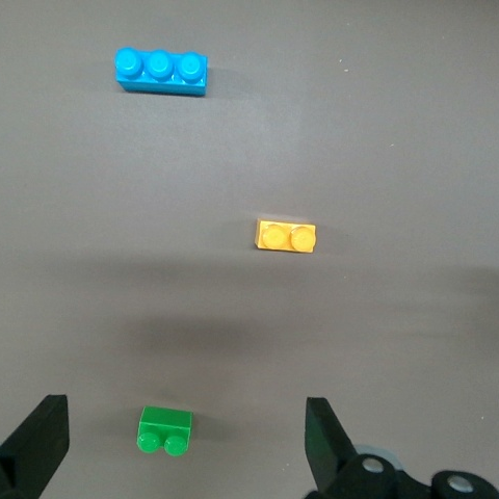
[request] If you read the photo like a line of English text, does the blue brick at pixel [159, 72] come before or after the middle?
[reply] before
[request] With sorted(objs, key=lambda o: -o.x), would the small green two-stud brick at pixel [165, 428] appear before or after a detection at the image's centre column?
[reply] after
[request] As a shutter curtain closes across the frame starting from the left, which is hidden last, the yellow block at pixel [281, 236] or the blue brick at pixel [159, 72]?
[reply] the yellow block
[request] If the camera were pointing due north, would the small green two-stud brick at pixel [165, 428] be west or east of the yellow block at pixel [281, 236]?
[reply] west
